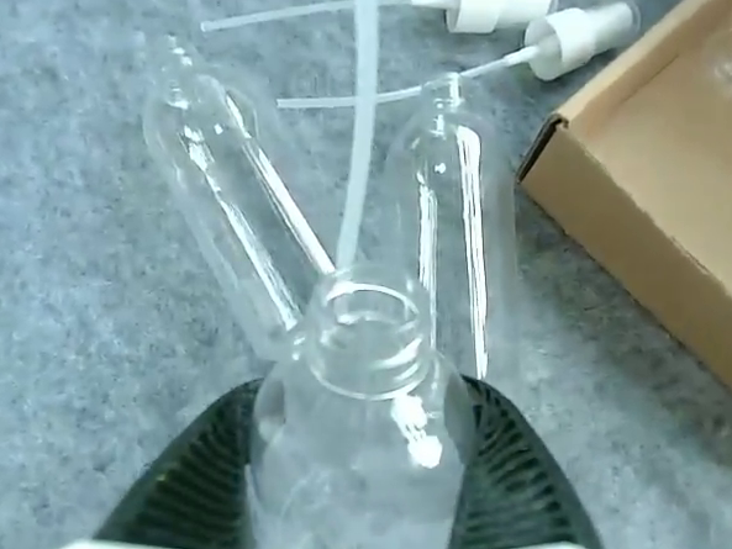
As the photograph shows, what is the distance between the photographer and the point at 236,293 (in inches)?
7.32

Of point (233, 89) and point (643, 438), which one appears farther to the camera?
point (233, 89)

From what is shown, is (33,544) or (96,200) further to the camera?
(96,200)

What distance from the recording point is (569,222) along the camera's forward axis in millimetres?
194

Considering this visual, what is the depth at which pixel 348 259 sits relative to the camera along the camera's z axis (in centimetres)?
19.3

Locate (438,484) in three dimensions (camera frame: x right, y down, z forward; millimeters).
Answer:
(14, 41, 108)

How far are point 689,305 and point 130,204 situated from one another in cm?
18.5

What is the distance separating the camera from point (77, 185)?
19.5 centimetres

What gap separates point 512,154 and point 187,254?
0.406ft

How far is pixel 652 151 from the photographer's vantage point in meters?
0.214

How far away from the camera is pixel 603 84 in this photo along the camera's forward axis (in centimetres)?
17.1

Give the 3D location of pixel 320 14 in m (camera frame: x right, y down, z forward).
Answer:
(-0.018, -0.104, 0.226)

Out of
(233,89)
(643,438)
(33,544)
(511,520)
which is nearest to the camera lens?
(511,520)

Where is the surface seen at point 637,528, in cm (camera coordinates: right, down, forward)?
(8.4, 7.9, 16.9)

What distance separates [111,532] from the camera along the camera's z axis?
2.98 inches

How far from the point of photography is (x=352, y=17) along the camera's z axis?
227 millimetres

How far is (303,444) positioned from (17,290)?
12.5 centimetres

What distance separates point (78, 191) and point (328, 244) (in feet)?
0.286

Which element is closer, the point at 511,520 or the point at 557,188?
the point at 511,520

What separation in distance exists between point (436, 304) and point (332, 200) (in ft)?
0.172

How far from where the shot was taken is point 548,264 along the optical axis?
0.645ft

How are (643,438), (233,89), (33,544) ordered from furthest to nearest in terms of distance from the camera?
(233,89) → (643,438) → (33,544)
